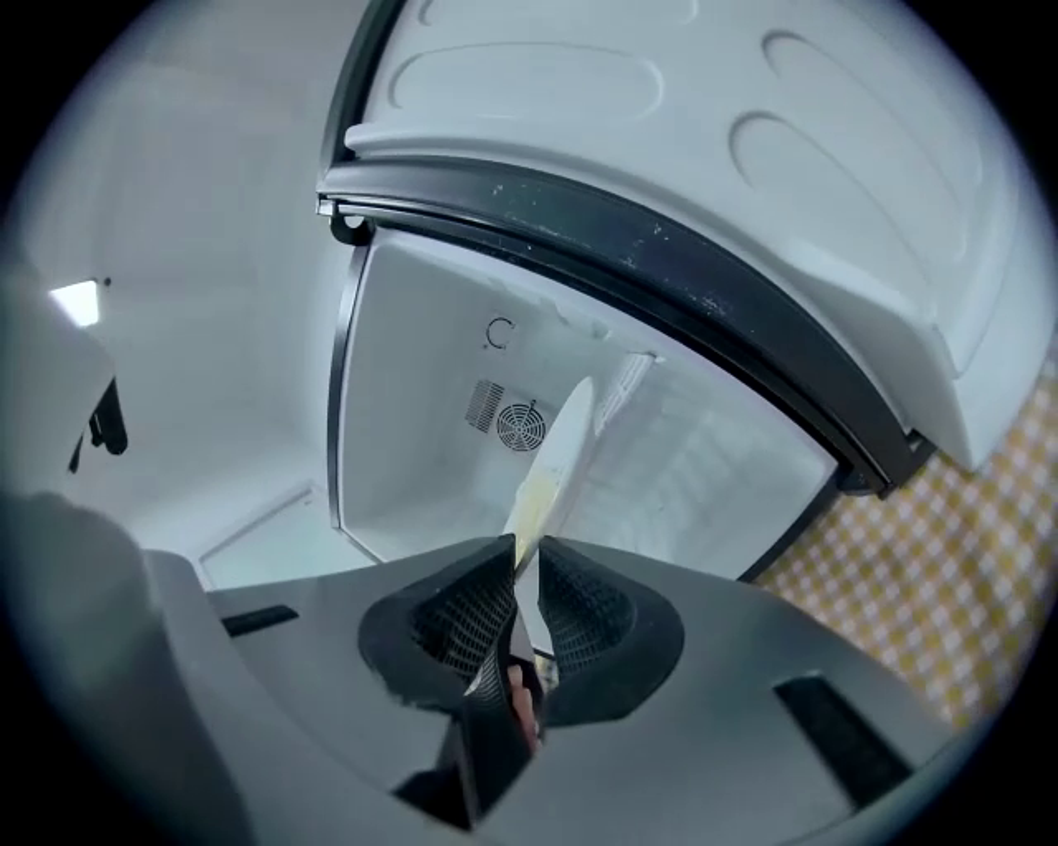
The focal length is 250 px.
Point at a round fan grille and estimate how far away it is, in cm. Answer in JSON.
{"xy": [519, 423], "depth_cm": 40.0}
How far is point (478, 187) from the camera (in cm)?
8.7
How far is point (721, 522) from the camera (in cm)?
21.5
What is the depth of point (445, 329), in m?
0.31
